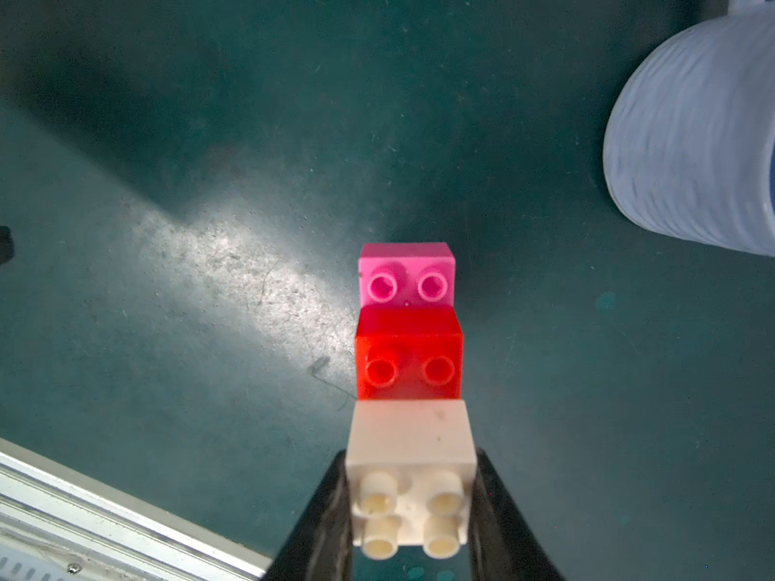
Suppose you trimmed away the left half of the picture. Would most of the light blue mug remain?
Yes.
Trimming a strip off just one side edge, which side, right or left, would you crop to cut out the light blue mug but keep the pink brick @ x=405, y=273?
Right.
